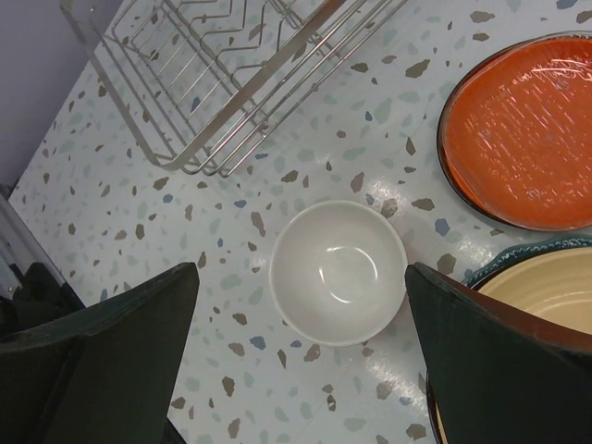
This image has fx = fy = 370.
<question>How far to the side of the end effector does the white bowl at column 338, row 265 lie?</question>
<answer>Right 3.4cm.</answer>
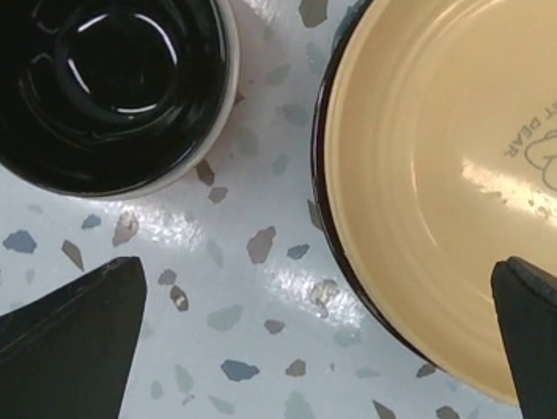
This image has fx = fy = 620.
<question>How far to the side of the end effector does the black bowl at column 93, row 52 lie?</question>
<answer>Left 10.3cm.</answer>
